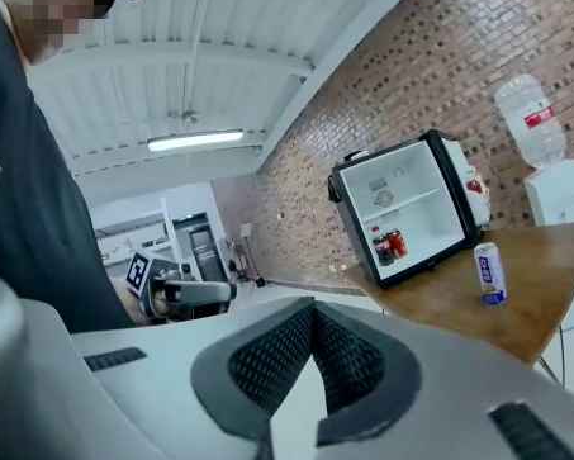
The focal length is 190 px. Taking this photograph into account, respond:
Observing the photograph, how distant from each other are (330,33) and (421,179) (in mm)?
2029

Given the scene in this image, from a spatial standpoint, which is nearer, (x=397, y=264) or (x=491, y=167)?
(x=397, y=264)

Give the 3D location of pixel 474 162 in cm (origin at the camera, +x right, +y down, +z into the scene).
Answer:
(126.0, -41.7, 87.4)

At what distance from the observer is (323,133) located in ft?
6.548

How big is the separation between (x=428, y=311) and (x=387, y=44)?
1895mm

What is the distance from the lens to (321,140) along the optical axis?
2074 millimetres

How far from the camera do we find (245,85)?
77.97 inches

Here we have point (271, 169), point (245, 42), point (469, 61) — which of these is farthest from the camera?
point (271, 169)

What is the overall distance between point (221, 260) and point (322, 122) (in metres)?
4.783

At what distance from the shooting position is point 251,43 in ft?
4.585

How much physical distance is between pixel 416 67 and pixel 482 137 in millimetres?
730

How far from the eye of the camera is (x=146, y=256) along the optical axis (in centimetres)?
27.7

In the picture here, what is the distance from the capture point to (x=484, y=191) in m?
0.525

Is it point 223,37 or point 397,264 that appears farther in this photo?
point 223,37

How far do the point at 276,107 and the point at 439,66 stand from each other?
2333mm

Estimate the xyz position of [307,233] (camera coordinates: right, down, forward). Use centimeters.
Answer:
(31.3, 6.3, 298.9)

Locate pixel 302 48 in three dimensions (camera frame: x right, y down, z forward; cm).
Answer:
(10.4, -201.7, 158.4)

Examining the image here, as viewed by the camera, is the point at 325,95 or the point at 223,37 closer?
the point at 223,37

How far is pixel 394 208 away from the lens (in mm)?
670

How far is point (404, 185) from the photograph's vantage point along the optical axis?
2.585 feet

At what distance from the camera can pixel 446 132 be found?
0.959 metres

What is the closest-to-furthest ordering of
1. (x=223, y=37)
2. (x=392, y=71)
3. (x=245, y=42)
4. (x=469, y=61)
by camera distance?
(x=469, y=61) < (x=392, y=71) < (x=223, y=37) < (x=245, y=42)

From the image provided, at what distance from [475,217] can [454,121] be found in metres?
0.901
